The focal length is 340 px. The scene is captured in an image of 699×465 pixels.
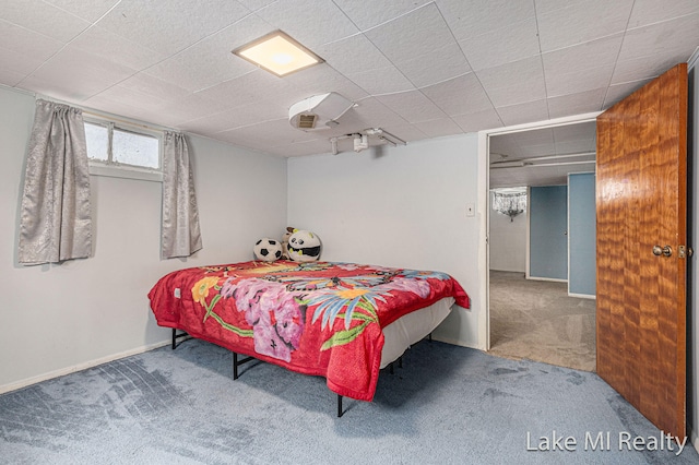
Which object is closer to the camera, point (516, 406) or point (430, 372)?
point (516, 406)

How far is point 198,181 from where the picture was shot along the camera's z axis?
3.54 meters

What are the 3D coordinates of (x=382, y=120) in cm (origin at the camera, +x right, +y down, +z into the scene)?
(29, -97, 294)

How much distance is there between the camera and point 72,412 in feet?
6.87

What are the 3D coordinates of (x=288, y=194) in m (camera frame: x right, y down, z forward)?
(-0.83, -0.52, 4.64)

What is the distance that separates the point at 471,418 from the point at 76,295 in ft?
10.0

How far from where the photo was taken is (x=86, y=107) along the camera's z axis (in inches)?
107

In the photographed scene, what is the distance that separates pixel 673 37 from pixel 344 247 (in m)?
3.21

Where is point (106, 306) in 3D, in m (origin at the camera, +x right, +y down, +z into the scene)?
(-2.08, 0.63, 2.89)

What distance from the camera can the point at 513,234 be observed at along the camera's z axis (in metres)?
8.42

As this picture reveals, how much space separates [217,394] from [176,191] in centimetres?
195

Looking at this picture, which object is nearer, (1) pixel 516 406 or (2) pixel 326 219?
(1) pixel 516 406

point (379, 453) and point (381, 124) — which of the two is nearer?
point (379, 453)

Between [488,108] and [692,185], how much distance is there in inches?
51.9

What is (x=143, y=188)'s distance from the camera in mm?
3113

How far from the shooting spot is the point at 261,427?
1957 millimetres

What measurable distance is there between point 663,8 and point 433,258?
97.5 inches

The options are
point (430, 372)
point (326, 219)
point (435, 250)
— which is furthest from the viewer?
point (326, 219)

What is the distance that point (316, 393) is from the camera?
2.35 meters

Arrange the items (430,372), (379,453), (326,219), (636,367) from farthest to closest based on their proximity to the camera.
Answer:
(326,219) > (430,372) > (636,367) > (379,453)

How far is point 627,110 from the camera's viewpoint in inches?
88.1

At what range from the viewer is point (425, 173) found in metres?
3.58

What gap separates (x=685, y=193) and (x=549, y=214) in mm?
5985
